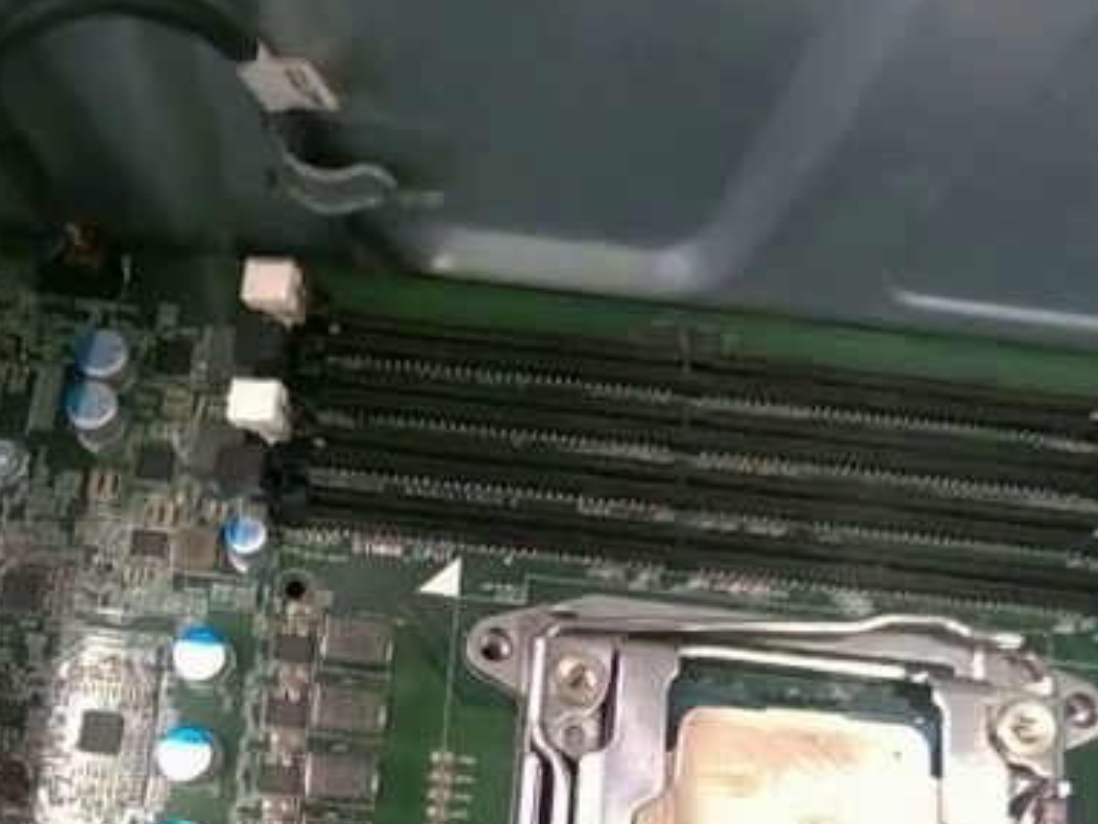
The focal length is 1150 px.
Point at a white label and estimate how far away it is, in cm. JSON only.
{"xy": [286, 84], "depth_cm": 15.5}
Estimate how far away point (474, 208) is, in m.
0.187
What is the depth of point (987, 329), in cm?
19.3
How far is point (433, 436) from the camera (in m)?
0.186
